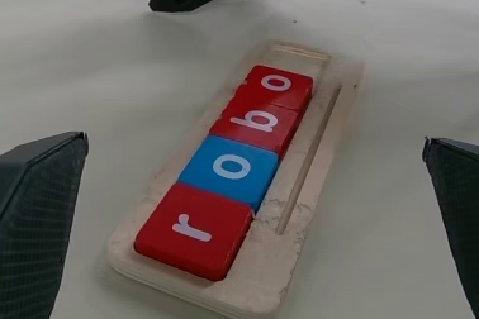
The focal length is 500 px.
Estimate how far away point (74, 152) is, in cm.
9.4
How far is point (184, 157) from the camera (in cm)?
22.0
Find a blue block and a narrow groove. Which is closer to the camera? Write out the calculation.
Blue block: pixel (235, 170), depth ≈ 20.6 cm
Narrow groove: pixel (327, 115), depth ≈ 25.3 cm
Compare the depths: 20.6 < 25.3
Answer: blue block
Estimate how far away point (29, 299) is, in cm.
7.3
